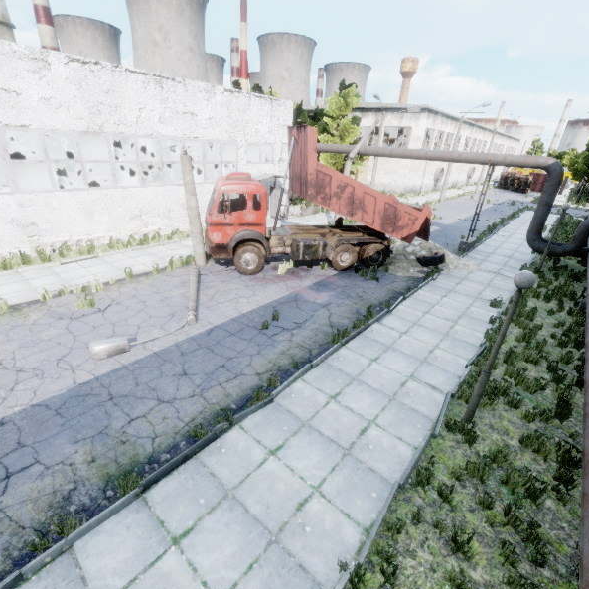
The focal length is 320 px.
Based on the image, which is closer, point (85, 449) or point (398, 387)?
point (85, 449)

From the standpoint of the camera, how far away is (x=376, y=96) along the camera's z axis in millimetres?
32571

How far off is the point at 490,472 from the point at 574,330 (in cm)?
776

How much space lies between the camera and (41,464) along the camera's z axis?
539 cm

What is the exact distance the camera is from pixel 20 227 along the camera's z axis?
44.4 ft

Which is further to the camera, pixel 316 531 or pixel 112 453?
pixel 112 453

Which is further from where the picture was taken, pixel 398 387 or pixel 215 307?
pixel 215 307

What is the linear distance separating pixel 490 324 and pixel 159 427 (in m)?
10.7

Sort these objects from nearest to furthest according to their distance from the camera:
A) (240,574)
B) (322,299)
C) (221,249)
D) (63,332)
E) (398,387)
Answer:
(240,574)
(398,387)
(63,332)
(322,299)
(221,249)

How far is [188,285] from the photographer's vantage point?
12.4m

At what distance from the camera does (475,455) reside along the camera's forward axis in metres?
6.14

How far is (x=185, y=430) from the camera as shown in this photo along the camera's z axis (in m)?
6.22

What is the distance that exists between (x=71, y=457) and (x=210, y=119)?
18503 mm

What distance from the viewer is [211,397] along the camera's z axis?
7064 mm

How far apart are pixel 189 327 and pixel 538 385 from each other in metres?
9.46

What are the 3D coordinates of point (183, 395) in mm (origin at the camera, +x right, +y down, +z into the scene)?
(-2495, 2270, 7062)

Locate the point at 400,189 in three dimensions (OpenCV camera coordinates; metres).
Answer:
(13.93, -13.81, 42.08)

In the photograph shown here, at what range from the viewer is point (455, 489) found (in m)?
5.48

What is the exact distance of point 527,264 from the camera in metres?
17.2

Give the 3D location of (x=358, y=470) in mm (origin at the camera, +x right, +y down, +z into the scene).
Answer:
(1142, 3164, 5688)

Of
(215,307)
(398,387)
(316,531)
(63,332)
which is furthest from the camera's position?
(215,307)

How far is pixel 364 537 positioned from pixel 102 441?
15.9 feet

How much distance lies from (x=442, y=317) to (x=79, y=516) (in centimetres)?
1101
